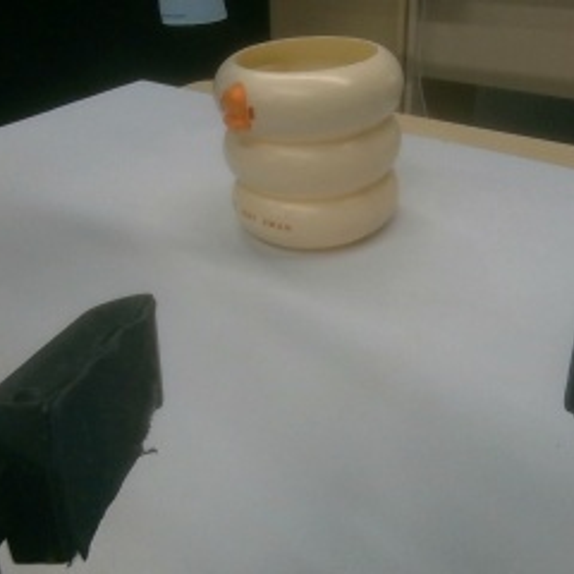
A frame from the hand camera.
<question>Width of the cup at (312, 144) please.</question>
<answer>roughly 94 mm</answer>
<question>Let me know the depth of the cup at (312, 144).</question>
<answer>roughly 266 mm</answer>
